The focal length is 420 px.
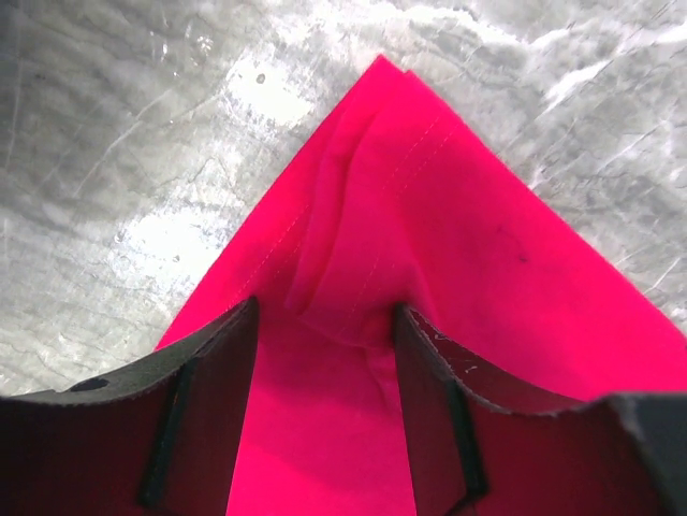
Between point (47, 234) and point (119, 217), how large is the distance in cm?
2.7

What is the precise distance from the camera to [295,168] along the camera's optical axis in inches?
5.51

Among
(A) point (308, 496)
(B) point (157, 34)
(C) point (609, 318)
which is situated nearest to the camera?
(B) point (157, 34)

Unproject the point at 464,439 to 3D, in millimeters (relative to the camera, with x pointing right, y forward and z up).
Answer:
(19, 64, -27)

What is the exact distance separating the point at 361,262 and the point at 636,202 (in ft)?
0.33

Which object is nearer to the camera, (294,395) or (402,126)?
(402,126)

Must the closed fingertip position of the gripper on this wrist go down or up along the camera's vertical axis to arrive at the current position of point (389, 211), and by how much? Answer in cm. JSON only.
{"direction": "up", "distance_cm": 3.4}

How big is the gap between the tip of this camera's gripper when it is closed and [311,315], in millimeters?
5

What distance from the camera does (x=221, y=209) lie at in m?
0.14

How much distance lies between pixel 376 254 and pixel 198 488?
8.5cm

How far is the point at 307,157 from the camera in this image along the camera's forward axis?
13.9 cm

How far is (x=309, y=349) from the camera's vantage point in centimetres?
15.7

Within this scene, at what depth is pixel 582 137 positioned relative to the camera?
0.14m

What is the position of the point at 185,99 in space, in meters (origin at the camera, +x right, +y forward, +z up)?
(-0.051, 0.135, 0.052)

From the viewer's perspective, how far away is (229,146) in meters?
0.14

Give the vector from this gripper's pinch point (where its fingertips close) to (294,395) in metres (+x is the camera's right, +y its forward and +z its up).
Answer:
(-0.012, 0.013, -0.034)

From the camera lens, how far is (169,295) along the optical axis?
153mm

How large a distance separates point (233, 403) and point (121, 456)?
0.192ft

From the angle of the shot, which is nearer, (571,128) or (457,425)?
(457,425)

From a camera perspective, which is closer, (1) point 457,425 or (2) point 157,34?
(1) point 457,425

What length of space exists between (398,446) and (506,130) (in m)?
0.13

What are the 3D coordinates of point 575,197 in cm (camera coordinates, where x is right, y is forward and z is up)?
(8.2, 14.6, 2.2)

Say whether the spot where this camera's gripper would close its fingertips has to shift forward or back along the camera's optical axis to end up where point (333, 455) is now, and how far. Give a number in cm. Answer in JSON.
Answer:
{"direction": "forward", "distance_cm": 2.1}

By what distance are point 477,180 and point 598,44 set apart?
57 millimetres

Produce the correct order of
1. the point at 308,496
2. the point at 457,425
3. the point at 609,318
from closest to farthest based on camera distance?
the point at 457,425, the point at 609,318, the point at 308,496

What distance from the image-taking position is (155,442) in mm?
70

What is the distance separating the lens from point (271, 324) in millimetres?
154
